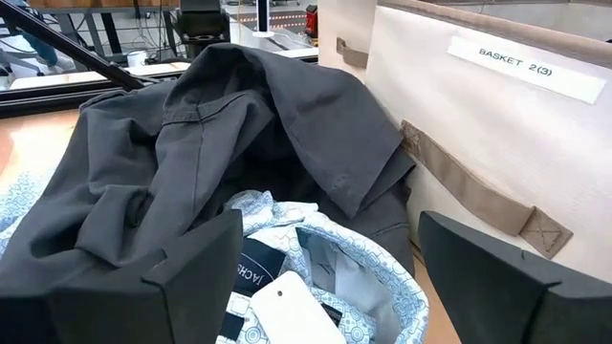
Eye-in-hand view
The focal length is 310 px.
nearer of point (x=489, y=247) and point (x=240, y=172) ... point (x=489, y=247)
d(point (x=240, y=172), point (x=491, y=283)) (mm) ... 207
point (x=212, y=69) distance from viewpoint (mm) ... 239
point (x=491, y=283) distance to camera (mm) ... 73
